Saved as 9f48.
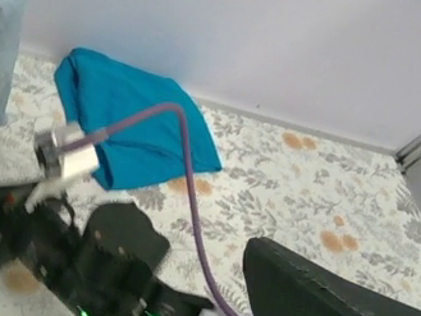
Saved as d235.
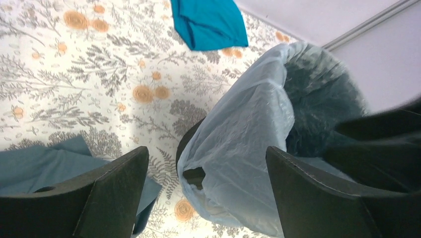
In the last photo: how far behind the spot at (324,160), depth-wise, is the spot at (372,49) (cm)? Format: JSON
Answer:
{"estimate_cm": 57.4}
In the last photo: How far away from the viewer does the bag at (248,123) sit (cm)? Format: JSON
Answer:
{"estimate_cm": 21.1}
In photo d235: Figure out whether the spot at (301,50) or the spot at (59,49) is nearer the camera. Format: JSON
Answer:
{"estimate": "spot at (301,50)"}
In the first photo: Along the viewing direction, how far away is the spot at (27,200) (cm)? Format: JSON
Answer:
{"estimate_cm": 46.8}
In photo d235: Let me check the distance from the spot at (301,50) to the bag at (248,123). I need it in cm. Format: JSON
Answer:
{"estimate_cm": 13.1}
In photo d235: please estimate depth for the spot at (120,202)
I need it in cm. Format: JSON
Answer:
{"estimate_cm": 10.1}
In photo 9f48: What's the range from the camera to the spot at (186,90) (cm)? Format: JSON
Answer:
{"estimate_cm": 93.9}
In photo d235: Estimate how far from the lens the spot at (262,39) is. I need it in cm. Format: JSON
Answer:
{"estimate_cm": 70.7}
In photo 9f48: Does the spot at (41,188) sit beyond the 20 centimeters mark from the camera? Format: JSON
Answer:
{"estimate": true}
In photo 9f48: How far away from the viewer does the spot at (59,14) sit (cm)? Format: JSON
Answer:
{"estimate_cm": 77.7}
